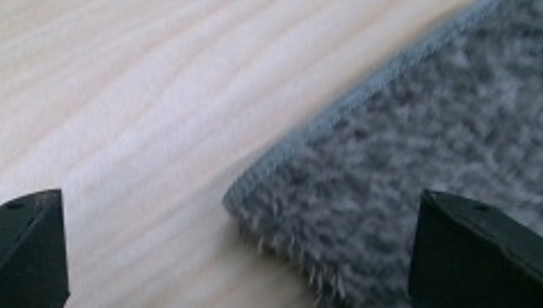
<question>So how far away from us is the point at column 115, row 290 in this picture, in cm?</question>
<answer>Around 12.0 centimetres.</answer>
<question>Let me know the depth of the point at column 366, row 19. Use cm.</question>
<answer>Around 17.6 centimetres.</answer>
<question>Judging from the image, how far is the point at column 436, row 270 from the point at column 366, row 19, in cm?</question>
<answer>Around 10.6 centimetres.</answer>
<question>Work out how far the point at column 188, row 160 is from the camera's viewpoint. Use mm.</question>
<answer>Around 141 millimetres.</answer>
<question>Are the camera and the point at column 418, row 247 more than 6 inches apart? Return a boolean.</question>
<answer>False</answer>
